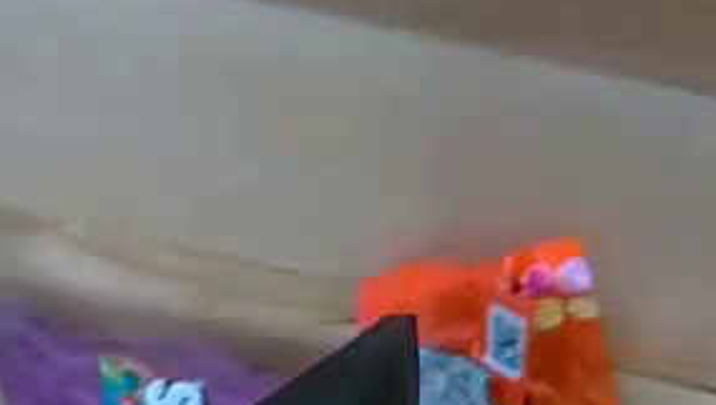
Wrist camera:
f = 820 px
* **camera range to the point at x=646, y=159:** 4.1in
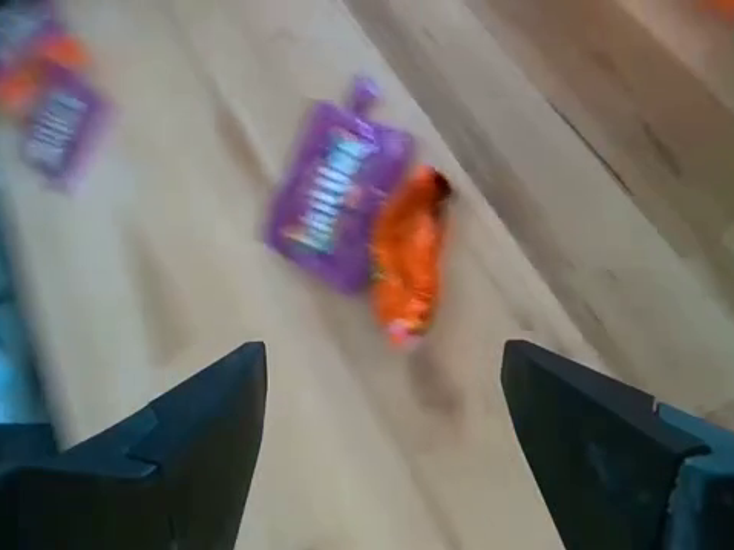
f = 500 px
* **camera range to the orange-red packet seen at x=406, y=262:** 8.7in
